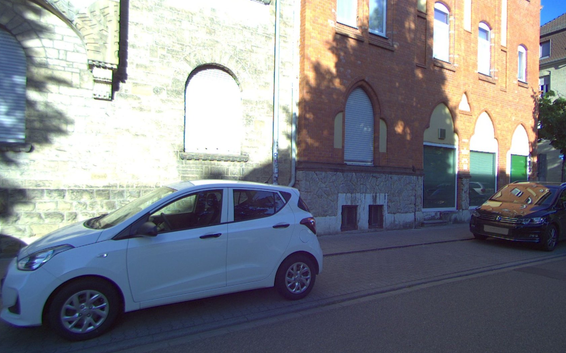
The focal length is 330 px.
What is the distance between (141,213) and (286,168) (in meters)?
5.34

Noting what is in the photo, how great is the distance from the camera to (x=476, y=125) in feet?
42.7

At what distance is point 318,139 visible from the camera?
8765 millimetres

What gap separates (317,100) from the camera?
8.74 meters

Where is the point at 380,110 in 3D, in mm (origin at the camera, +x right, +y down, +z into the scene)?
(2944, -1915, 9884)

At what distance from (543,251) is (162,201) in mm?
8304

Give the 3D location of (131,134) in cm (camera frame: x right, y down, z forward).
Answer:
(-309, -82, 679)

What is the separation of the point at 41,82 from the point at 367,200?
315 inches

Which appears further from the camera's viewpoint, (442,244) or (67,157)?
(442,244)

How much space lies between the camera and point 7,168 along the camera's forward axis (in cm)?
583

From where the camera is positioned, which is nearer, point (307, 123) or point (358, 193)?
point (307, 123)

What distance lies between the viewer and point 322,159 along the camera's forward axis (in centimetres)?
880

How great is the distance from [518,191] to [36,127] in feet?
40.6

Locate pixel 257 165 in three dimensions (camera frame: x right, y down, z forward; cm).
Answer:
(-62, -26, 819)

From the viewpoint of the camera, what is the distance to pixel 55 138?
6128 millimetres

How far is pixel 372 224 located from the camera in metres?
9.74

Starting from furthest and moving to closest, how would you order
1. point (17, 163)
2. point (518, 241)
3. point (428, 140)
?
point (428, 140), point (518, 241), point (17, 163)

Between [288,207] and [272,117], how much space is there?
165 inches

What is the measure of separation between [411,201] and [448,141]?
3251 millimetres

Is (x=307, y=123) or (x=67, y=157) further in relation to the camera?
(x=307, y=123)

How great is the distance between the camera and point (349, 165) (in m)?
9.21

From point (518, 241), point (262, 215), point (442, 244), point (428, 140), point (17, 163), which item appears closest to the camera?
point (262, 215)

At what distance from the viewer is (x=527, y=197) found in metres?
9.81
